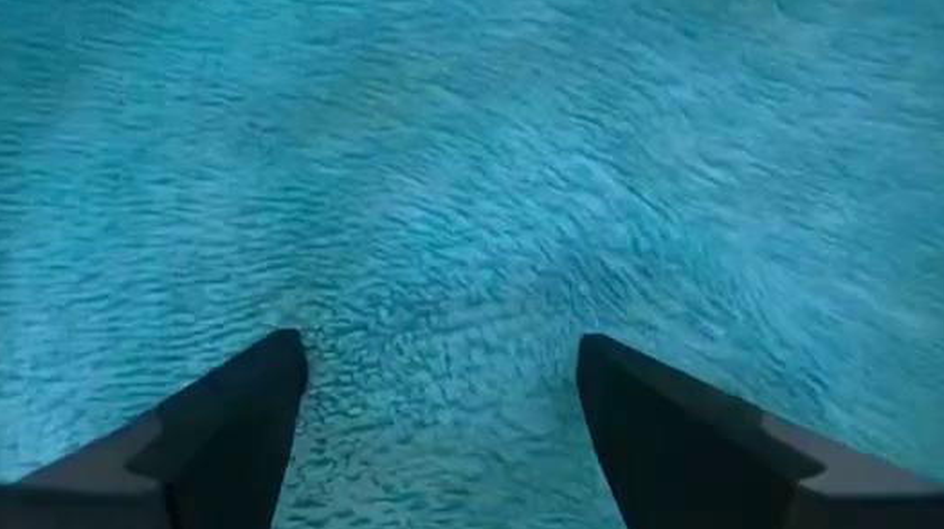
What about the towel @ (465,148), within 3 cm of the jaw tips?
(1) Yes
(2) No
(2)

